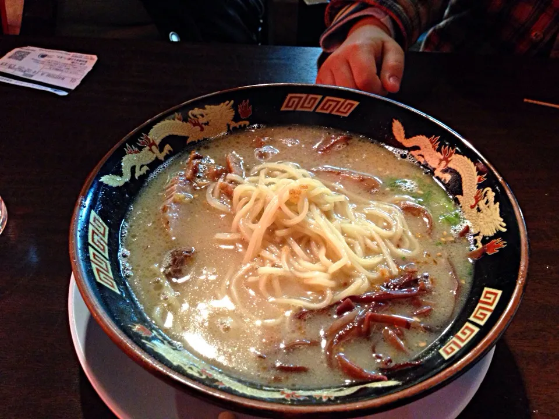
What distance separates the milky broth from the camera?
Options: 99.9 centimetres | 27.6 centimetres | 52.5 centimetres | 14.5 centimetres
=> 27.6 centimetres
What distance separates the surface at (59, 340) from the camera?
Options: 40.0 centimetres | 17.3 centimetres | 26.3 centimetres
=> 26.3 centimetres
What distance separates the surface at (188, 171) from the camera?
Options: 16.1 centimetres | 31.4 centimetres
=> 31.4 centimetres
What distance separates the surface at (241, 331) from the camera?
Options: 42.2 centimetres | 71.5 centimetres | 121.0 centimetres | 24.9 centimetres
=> 24.9 centimetres
